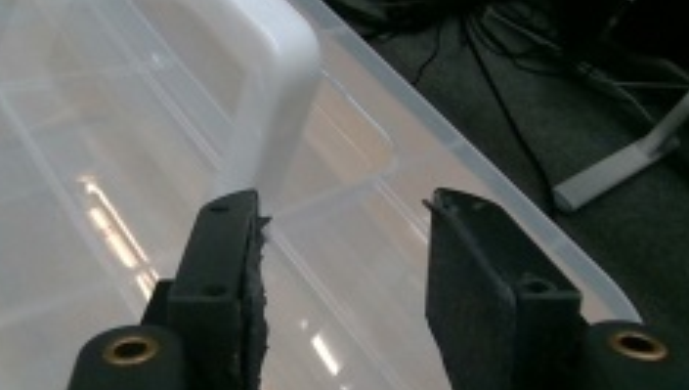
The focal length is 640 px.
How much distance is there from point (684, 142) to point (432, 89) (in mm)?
710

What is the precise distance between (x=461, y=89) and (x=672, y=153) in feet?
1.903

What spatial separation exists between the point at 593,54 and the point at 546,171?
1.739 ft

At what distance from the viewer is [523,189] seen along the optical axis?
1.472 m

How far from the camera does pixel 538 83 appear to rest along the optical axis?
5.736ft

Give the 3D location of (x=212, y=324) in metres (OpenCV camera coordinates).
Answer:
(-0.015, 0.015, 0.073)

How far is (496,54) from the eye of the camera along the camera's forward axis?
5.854 feet

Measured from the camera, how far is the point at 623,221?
149.5cm

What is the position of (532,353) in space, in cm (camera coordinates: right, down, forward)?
(2.2, 1.8, 7.6)

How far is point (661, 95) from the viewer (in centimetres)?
181.8

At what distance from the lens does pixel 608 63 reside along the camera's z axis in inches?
74.33

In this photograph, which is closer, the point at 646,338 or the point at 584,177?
the point at 646,338

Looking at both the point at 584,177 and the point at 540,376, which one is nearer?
the point at 540,376

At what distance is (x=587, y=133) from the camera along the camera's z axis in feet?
5.471

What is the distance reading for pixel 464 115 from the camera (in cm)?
158.4

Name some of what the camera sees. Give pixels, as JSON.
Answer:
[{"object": "handle", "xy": [262, 21]}]

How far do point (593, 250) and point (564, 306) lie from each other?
1.432m
